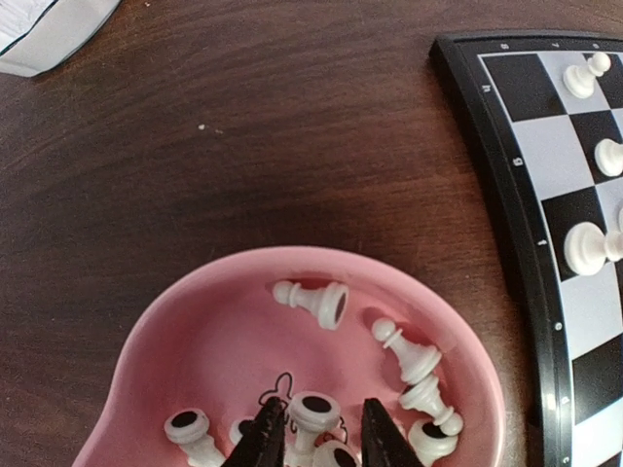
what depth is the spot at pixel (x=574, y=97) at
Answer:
roughly 10.5 cm
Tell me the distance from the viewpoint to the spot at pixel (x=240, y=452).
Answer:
roughly 6.2 cm
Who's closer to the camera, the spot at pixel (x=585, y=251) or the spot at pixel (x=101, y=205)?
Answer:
the spot at pixel (x=585, y=251)
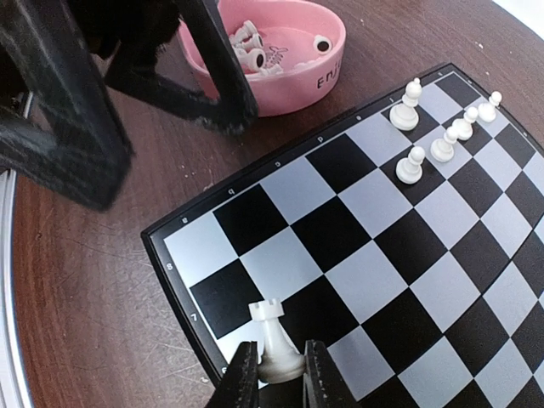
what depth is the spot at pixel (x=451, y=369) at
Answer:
roughly 11.0 cm
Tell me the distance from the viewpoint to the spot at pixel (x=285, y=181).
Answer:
roughly 16.6 cm
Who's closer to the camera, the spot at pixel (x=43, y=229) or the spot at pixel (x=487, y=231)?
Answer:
the spot at pixel (x=487, y=231)
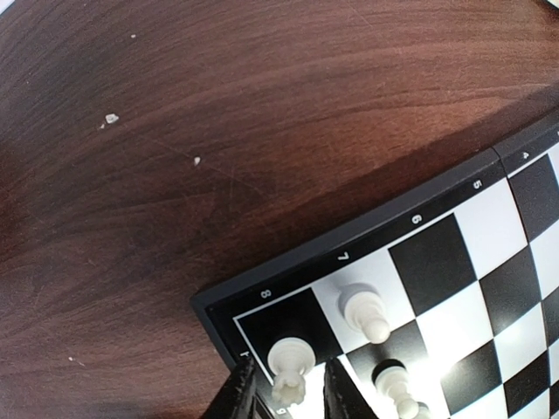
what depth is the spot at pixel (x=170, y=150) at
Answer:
roughly 12.5 cm
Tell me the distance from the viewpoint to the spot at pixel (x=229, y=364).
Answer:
roughly 10.9 cm
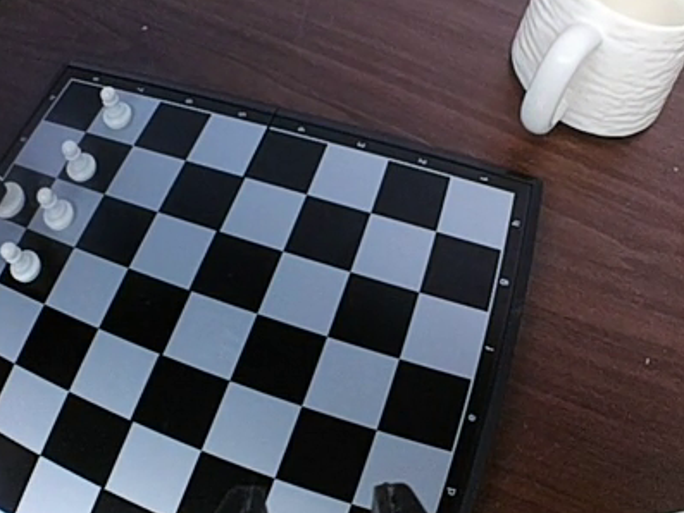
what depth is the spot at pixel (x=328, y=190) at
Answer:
roughly 27.9 cm
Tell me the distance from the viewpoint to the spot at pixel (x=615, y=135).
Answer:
roughly 31.1 cm
